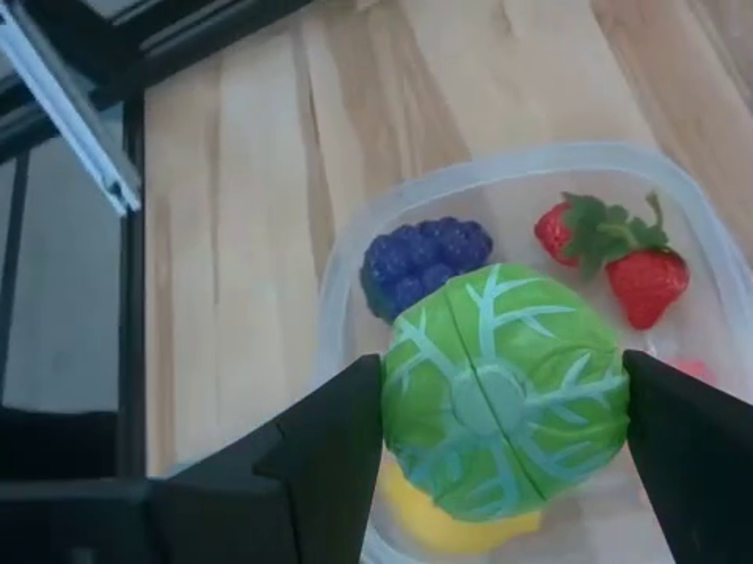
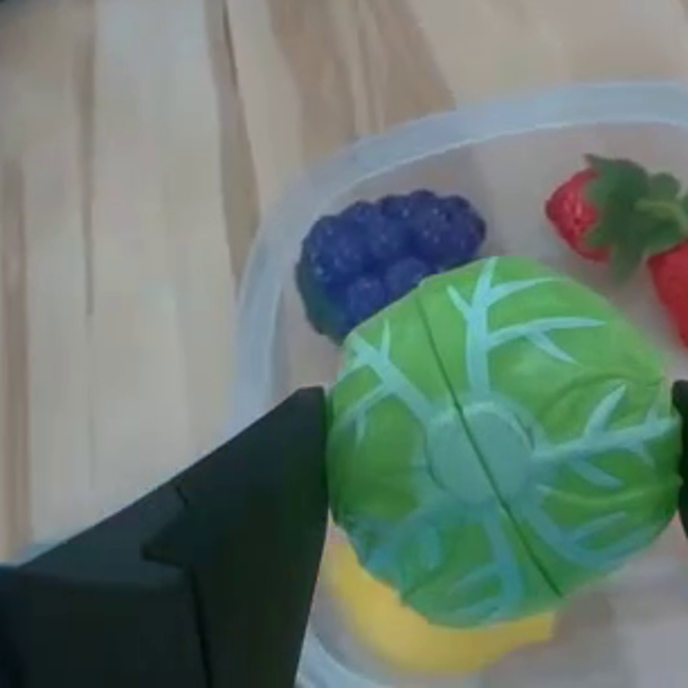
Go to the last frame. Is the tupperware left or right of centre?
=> right
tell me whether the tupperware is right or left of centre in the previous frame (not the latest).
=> right
